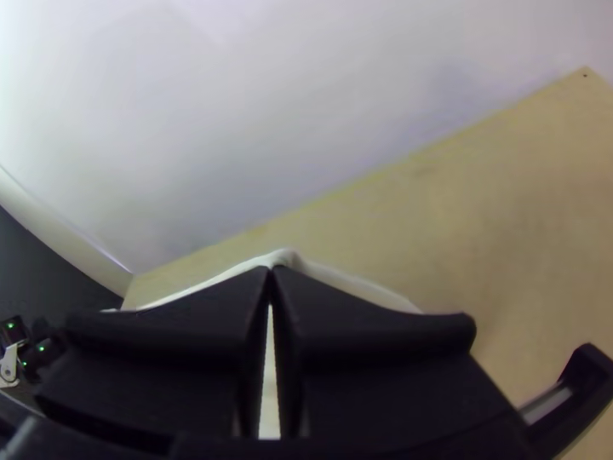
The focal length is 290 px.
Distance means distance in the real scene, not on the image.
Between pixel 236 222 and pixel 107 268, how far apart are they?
961 millimetres

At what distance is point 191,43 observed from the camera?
1.252 ft

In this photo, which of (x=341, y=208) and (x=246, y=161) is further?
(x=246, y=161)

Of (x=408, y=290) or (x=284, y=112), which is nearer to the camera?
(x=408, y=290)

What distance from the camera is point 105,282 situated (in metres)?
1.415

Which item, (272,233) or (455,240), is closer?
(455,240)

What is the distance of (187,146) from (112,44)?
0.895 feet

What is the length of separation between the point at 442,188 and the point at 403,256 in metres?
0.094

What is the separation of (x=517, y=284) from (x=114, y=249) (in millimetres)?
1246

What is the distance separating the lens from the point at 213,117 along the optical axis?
50.0 centimetres

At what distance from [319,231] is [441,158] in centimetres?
19.8

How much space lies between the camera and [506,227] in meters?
0.239

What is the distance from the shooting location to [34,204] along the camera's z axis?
0.877 metres

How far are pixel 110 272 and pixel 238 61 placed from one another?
1318mm

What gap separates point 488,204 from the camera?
266mm

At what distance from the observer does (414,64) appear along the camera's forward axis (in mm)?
381

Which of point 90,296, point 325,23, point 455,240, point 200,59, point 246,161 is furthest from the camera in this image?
point 90,296

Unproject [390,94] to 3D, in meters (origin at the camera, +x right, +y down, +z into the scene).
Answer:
(0.143, -0.215, 0.429)

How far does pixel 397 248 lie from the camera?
320 mm

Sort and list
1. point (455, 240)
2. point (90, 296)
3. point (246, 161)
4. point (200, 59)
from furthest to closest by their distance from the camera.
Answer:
point (90, 296) → point (246, 161) → point (200, 59) → point (455, 240)

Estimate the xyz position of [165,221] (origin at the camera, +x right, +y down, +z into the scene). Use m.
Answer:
(-0.410, -0.017, 0.787)

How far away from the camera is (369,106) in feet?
1.482

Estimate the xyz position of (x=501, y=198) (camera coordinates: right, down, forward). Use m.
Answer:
(0.207, -0.026, 0.256)
